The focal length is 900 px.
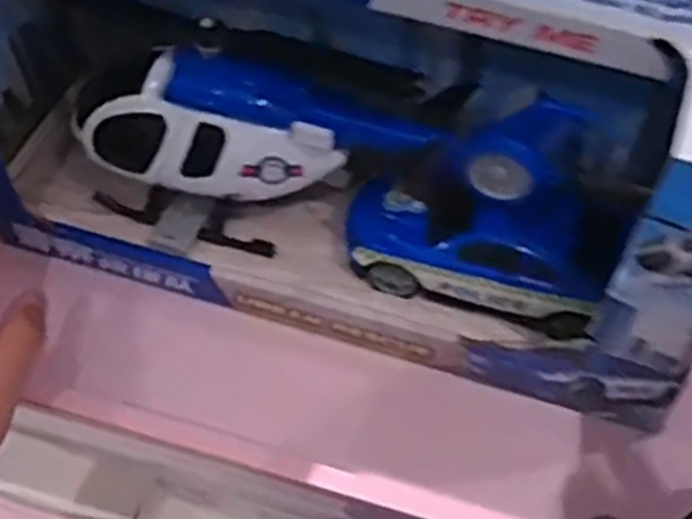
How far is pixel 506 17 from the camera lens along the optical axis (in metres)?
0.38

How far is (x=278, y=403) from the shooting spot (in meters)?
0.54

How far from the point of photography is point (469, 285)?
1.498 feet

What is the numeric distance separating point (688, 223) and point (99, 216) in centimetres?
32.2

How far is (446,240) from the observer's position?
46.1 centimetres

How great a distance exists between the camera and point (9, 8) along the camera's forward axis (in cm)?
50.9

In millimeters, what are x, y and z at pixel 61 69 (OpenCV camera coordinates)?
(-164, -109, 553)

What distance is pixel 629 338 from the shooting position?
40.6cm

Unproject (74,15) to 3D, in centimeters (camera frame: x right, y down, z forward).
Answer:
(-15.4, -13.9, 54.6)

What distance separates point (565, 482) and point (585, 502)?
0.047 feet

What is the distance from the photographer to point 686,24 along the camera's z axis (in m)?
0.37

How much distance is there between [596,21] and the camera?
14.70 inches

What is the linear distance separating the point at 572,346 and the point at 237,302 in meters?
0.19

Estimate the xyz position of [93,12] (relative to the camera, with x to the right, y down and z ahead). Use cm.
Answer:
(-14.6, -14.3, 55.6)

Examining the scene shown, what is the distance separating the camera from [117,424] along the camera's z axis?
478 millimetres
